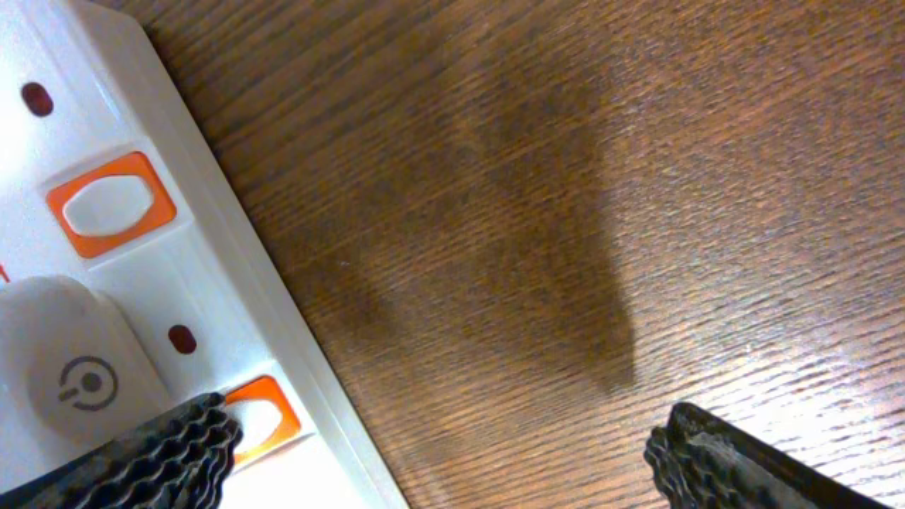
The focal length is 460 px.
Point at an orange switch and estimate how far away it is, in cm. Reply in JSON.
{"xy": [111, 205], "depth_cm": 9.4}
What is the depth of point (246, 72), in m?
0.107
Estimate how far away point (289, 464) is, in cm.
10.4
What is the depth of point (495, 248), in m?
0.108
